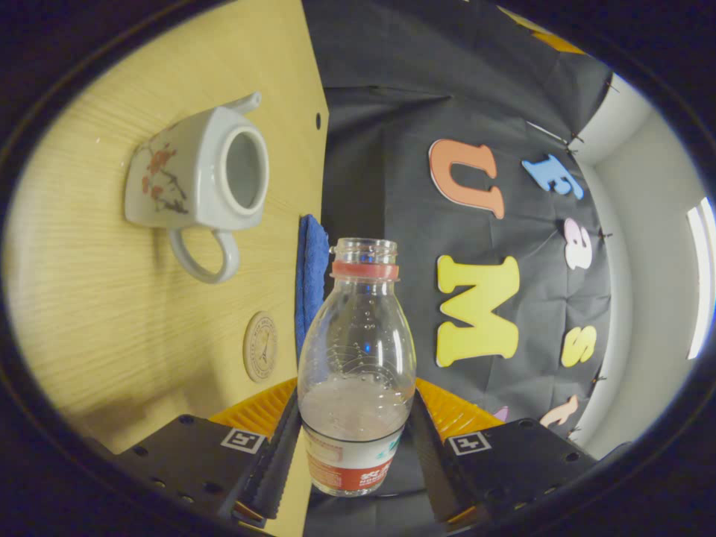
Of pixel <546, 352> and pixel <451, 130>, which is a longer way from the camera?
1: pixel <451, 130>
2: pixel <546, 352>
1
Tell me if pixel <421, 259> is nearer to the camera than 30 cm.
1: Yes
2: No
2
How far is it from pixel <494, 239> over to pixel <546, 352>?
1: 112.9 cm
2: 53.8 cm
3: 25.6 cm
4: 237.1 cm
2
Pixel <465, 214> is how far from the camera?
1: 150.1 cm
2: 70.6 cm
2
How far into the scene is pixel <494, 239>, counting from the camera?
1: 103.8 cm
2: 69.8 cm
2
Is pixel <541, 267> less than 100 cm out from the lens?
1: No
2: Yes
2
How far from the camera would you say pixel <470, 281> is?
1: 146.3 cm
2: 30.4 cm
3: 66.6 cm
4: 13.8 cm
3
